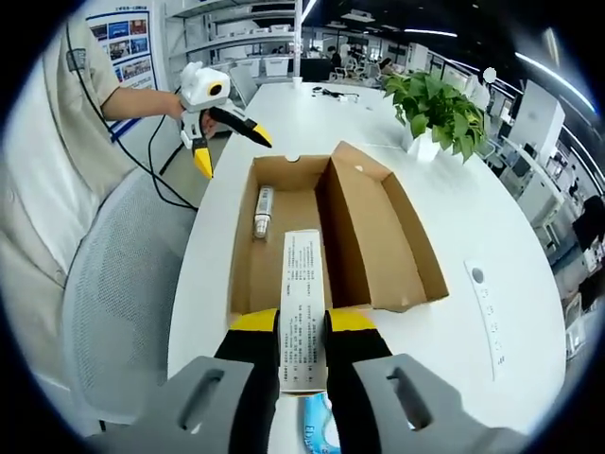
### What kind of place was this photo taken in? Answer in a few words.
An open-plan office

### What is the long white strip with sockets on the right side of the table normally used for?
It is used to supply power to several electrical devices from one outlet.

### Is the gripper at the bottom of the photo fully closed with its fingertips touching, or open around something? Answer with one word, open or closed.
Open

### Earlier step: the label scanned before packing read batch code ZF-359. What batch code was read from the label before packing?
The batch code was ZF-359.

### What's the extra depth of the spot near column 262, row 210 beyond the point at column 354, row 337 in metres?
Estimated 0.275 metres.

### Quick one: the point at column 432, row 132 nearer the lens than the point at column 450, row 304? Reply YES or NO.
NO

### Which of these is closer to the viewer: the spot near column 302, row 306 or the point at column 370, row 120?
Pretty sure it's the spot near column 302, row 306.

